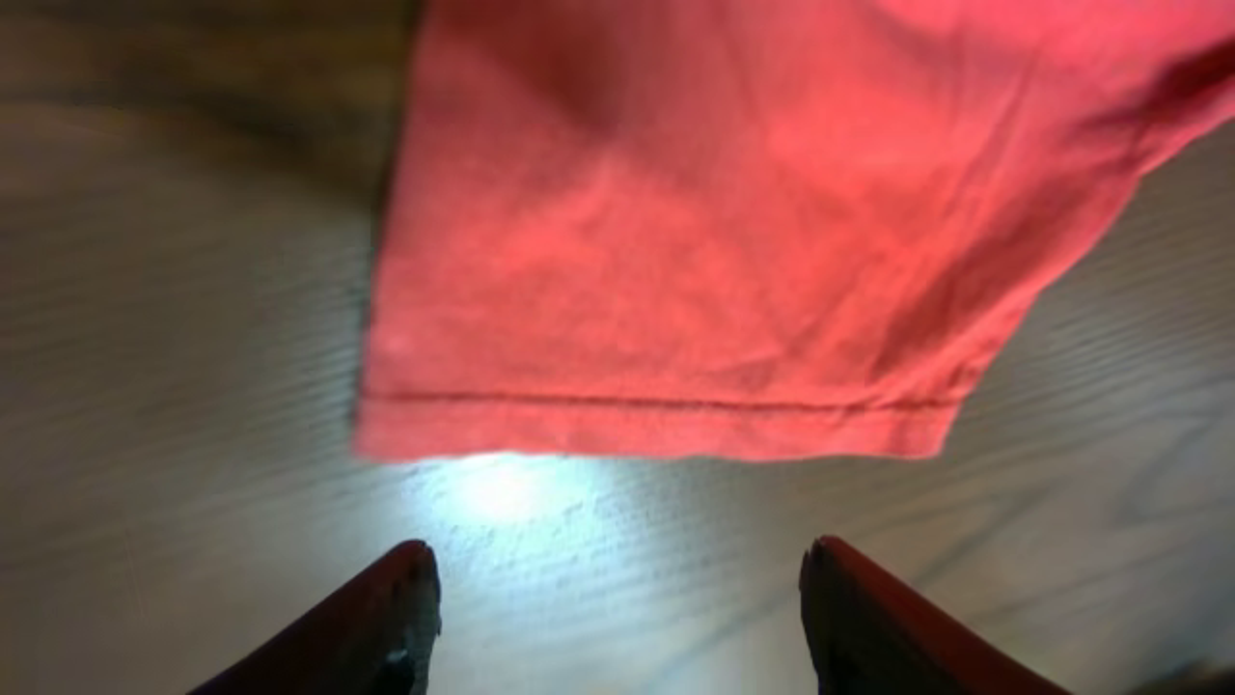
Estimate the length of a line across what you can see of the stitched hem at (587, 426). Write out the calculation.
Physical span ≈ 18.5 cm
Endpoints: (357, 428), (948, 425)
Span in pixels = √((948 − 357)² + (428 − 425)²) = 591 px
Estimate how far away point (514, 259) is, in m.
0.156
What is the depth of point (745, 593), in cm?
22.2
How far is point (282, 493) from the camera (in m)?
0.162
